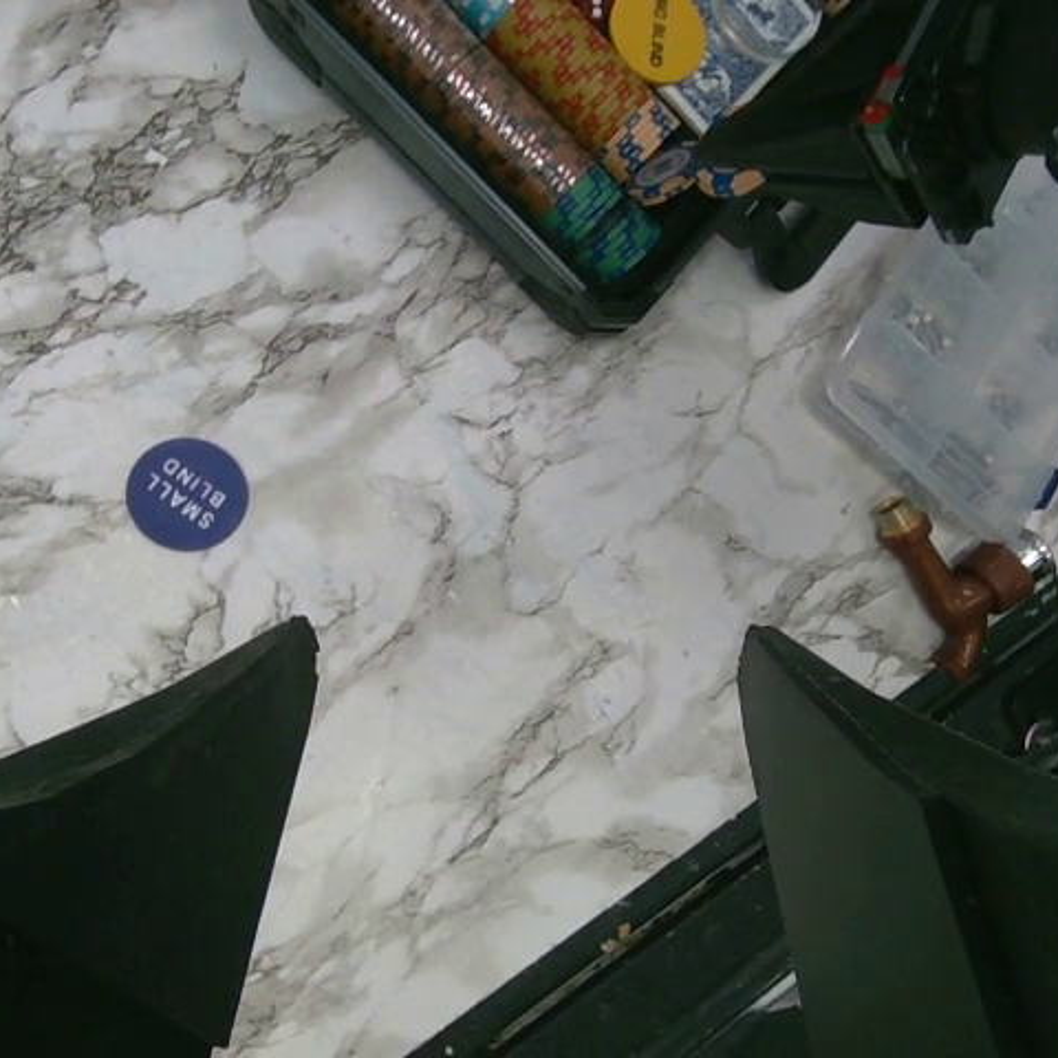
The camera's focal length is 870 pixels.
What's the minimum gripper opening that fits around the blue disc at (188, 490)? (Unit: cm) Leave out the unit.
4.8

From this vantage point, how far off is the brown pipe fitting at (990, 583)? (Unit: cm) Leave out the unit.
46.1

